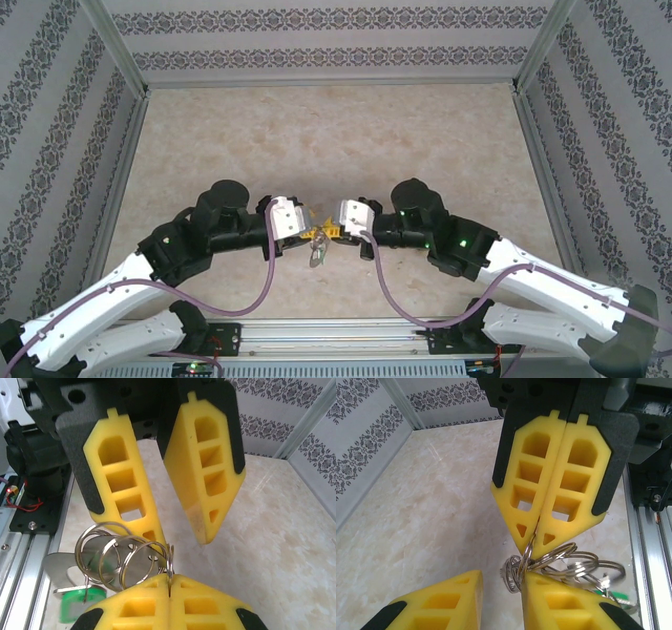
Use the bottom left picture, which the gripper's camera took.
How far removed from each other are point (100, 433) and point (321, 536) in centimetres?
63.6

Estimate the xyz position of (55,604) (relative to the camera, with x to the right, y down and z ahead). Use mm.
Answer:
(-160, 142, 296)

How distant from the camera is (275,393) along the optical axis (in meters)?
0.656

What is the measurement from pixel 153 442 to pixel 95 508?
1.922 ft

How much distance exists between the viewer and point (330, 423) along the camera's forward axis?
26.66 inches

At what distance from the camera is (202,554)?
41.5 cm

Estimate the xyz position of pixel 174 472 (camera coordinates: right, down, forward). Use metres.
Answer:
(0.004, -0.018, 0.120)

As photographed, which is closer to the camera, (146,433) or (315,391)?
(146,433)

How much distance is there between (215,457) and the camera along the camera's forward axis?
9.9 centimetres

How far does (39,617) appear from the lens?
0.282 meters

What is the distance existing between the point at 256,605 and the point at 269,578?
0.071 meters

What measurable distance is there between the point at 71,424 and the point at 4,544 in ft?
1.139

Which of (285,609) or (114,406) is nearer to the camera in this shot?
(114,406)

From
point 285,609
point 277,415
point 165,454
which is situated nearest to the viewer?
point 165,454

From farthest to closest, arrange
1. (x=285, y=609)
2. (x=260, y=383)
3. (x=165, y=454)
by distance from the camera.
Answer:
1. (x=260, y=383)
2. (x=285, y=609)
3. (x=165, y=454)

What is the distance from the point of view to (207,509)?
96mm

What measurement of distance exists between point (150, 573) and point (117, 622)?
40mm

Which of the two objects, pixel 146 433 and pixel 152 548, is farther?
pixel 146 433

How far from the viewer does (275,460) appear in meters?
0.757

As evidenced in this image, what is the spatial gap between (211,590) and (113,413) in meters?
0.076

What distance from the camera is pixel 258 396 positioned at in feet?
2.161

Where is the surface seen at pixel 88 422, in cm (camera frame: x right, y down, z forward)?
(-3.0, -3.1, 8.0)

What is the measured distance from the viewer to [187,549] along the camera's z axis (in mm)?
412
